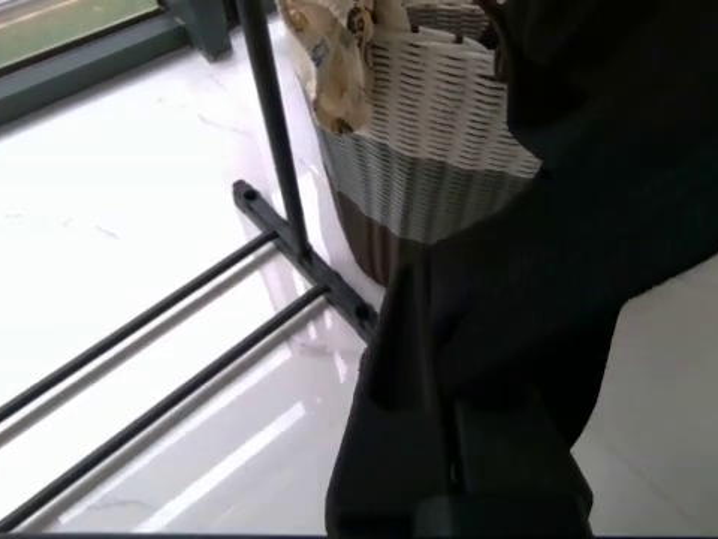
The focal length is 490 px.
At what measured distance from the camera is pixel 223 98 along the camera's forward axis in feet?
3.649

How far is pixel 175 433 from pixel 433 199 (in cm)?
48.0

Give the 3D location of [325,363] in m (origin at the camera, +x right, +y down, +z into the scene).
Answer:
(-0.052, 0.144, 0.749)

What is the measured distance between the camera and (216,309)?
2.641 ft

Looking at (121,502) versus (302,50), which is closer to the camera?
(302,50)

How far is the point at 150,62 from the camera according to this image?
3.853ft

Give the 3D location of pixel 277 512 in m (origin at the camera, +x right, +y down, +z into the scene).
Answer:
(-0.106, 0.316, 0.632)

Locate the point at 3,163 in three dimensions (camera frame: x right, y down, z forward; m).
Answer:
(-0.707, -0.210, 1.001)

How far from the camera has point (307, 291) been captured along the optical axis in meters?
0.792

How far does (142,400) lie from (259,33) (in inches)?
20.91

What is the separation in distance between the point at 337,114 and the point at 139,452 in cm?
53.3

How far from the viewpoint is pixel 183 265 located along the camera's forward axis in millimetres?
856

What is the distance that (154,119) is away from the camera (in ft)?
3.523

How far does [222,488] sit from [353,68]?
0.549 m

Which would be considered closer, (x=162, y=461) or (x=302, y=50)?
(x=302, y=50)

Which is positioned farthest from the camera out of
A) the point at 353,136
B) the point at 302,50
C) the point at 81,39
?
the point at 81,39

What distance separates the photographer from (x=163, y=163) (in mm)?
997

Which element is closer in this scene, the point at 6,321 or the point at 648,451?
the point at 648,451

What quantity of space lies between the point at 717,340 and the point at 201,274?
2.774 ft

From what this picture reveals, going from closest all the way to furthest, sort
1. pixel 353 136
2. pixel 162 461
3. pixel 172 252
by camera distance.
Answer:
pixel 353 136 < pixel 162 461 < pixel 172 252

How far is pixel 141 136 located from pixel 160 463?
0.682m

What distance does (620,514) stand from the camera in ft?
2.023

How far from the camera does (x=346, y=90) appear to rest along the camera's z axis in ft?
1.417
